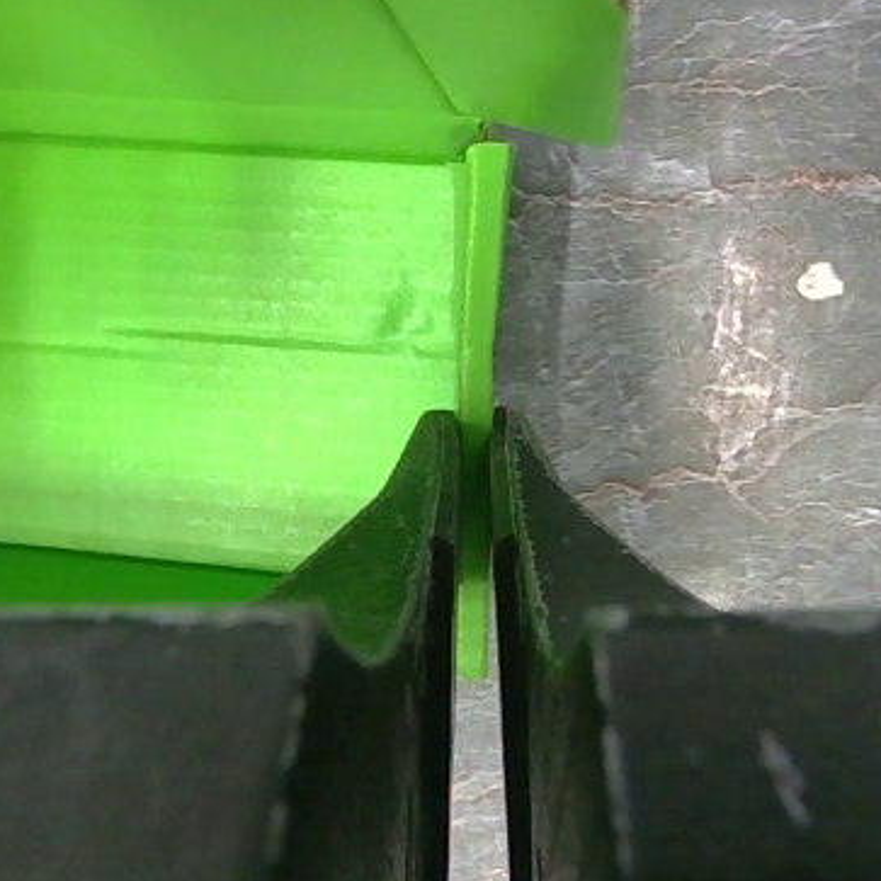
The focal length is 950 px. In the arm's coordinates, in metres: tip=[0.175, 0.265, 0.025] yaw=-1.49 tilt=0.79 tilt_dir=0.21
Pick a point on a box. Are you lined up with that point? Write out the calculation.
Box: at (117, 76)
Spot straight below the gripper: (474, 437)
Gap right in the picture: about -0.056 m
Gap up in the picture: about 0.058 m
Picture right, in the arm's axes = (cos(yaw), sin(yaw)) = (cos(-1.49), sin(-1.49)) = (0.081, -0.997)
Picture up, in the arm's axes = (-sin(yaw), cos(yaw)) = (0.997, 0.081)
Move = gap right * picture right + gap up * picture up = -0.056 * (0.081, -0.997) + 0.058 * (0.997, 0.081) = (0.053, 0.061) m
Target = tip + move = (0.175, 0.265) + (0.053, 0.061) = (0.228, 0.326) m
Distance to move = sqrt(0.053^2 + 0.061^2) = 0.081 m
Lined up (within 0.02 m)? 0.081 >= 0.02, so no
